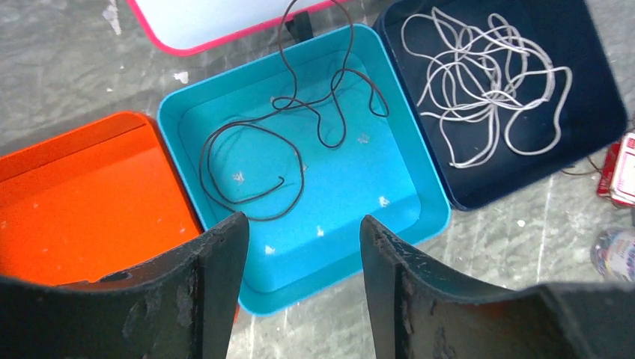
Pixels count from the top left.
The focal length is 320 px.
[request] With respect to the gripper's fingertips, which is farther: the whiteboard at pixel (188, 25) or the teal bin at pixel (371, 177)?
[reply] the whiteboard
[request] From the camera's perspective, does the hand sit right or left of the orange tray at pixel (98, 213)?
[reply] right
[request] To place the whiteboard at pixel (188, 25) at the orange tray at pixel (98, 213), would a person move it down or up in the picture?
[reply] down
